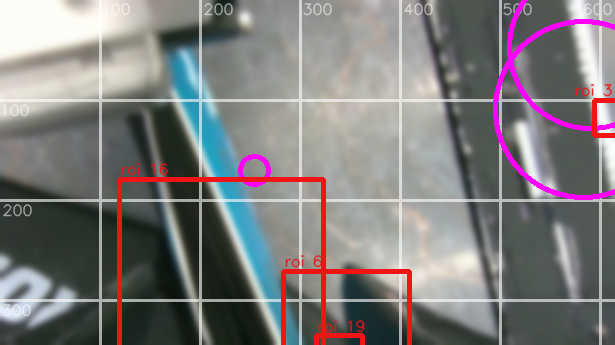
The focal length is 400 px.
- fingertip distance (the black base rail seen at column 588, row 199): 361 millimetres.
